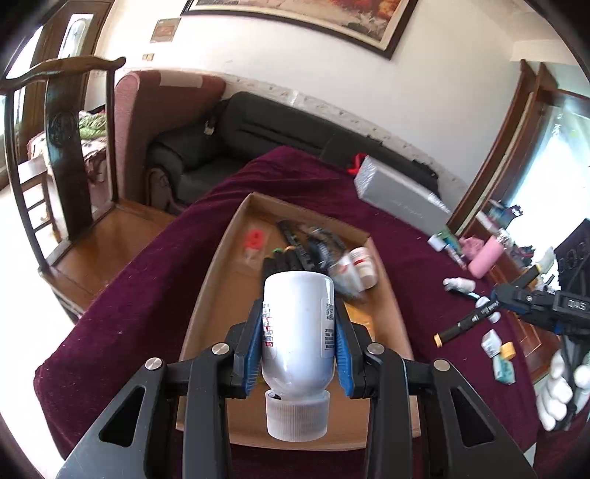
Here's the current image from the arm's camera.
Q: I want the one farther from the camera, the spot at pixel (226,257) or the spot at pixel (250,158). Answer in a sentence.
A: Between the spot at pixel (226,257) and the spot at pixel (250,158), the one lying at greater depth is the spot at pixel (250,158).
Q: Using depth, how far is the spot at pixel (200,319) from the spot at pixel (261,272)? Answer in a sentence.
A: Going straight from the spot at pixel (200,319) to the spot at pixel (261,272) covers 9.6 cm.
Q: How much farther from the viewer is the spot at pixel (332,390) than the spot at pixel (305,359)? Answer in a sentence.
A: From the viewpoint, the spot at pixel (332,390) is farther than the spot at pixel (305,359) by approximately 9.2 cm.
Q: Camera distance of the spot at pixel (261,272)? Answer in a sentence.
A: The spot at pixel (261,272) sits 24.1 cm from the camera.
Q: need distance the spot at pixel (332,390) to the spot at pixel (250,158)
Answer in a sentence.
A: The distance of the spot at pixel (332,390) from the spot at pixel (250,158) is about 148.6 cm.
